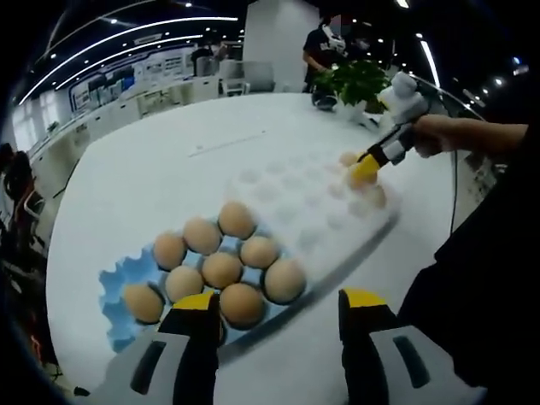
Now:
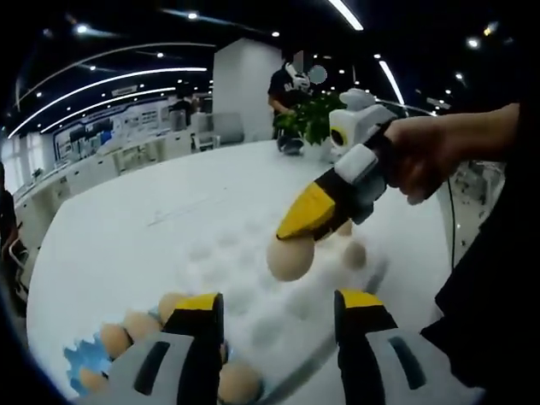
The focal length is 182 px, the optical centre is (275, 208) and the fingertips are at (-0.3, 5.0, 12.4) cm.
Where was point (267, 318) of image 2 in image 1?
[308, 231]
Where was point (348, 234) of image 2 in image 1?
[374, 181]
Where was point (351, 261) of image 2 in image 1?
[374, 202]
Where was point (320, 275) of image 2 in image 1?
[350, 206]
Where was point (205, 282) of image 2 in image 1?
[256, 199]
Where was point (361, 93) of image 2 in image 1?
[407, 79]
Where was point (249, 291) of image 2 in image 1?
[295, 209]
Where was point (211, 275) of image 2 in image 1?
[261, 195]
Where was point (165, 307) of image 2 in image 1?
[228, 215]
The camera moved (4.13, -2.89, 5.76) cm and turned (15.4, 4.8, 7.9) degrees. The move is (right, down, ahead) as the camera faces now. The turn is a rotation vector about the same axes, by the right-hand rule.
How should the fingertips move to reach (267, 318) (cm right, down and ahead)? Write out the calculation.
Match in image 1: (308, 231)
Lens distortion: too large to triangulate
Depth ≈ 16.3 cm
Right of the camera ≈ -0.8 cm
Down from the camera ≈ 11.3 cm
Offset = (right, down, depth) − fingertips = (-0.8, 11.3, 16.3) − (-0.3, 5.0, 12.4) = (-0.5, 6.3, 3.9) cm
Would closing now pinch that exact spot? no
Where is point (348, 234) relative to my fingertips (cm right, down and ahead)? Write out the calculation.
Match in image 1: (374, 181)
Lens distortion: too large to triangulate
Depth ≈ 28.8 cm
Right of the camera ≈ 12.4 cm
Down from the camera ≈ 4.4 cm
Offset = (right, down, depth) − fingertips = (12.4, 4.4, 28.8) − (-0.3, 5.0, 12.4) = (12.7, -0.6, 16.4) cm
Would closing now pinch that exact spot? no
